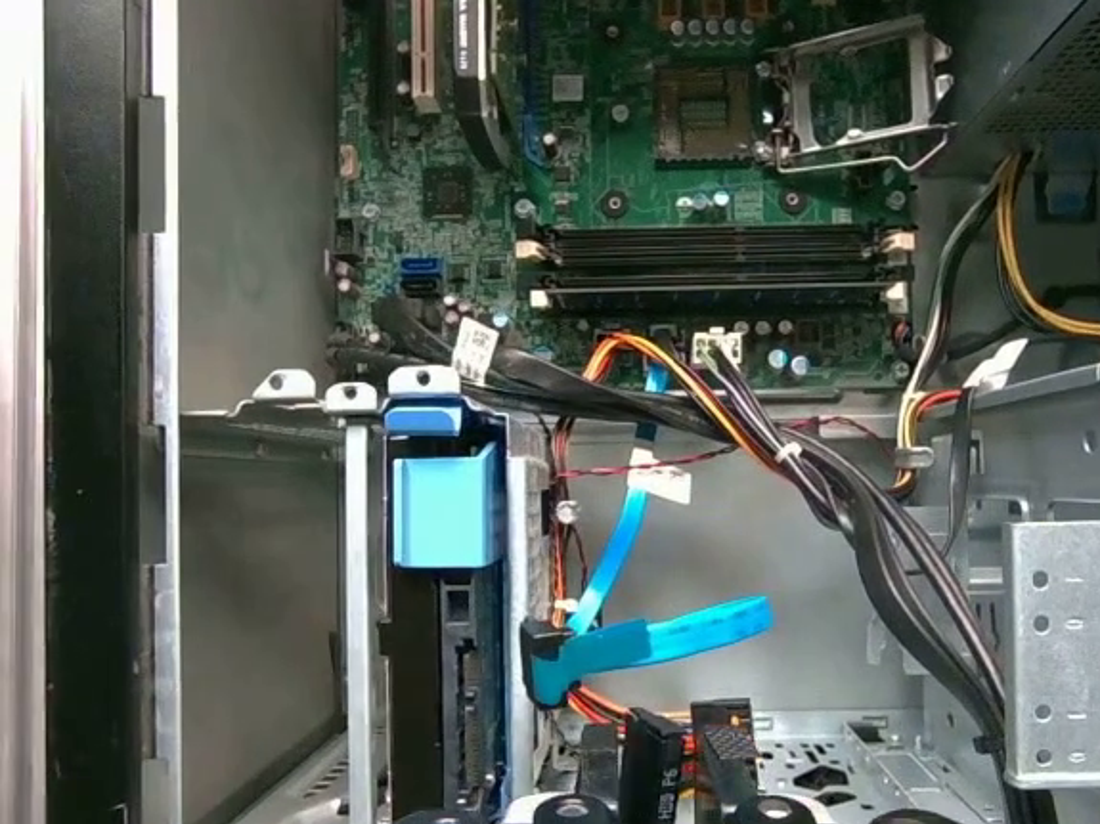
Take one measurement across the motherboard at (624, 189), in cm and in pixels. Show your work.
True size: about 24.1 cm
Edges: (339, 181), (909, 198)
Size in pixels = sqrt((909 - 339)^2 + (198 - 181)^2) = 570 px
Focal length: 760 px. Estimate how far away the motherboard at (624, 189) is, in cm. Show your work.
Depth = focal length * true size / size in pixels = 760 * 24.1 / 570 = 32.1 cm
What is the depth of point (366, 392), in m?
0.181
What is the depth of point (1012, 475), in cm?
23.6
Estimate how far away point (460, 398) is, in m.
0.181
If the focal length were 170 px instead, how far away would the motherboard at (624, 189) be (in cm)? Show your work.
Depth = focal length * true size / size in pixels = 170 * 24.1 / 570 = 7.2 cm
